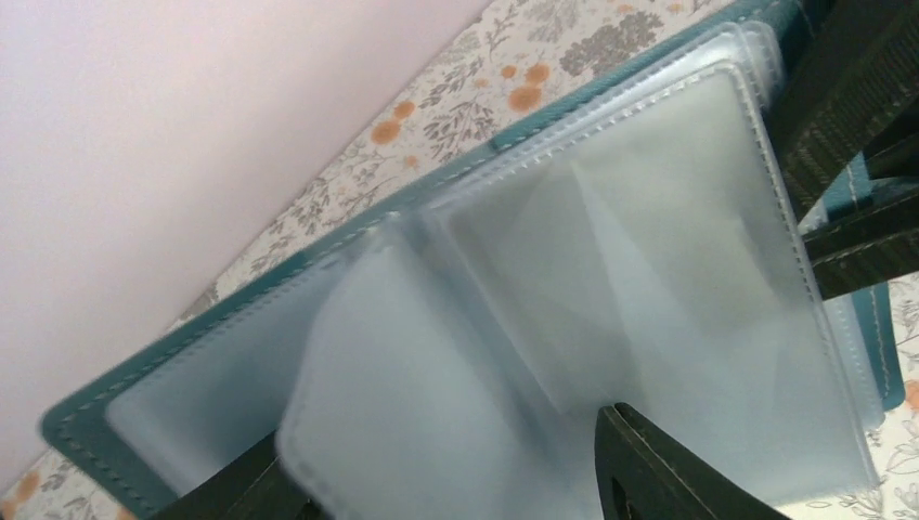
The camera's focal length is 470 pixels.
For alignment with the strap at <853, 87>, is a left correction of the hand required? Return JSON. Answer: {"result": false}
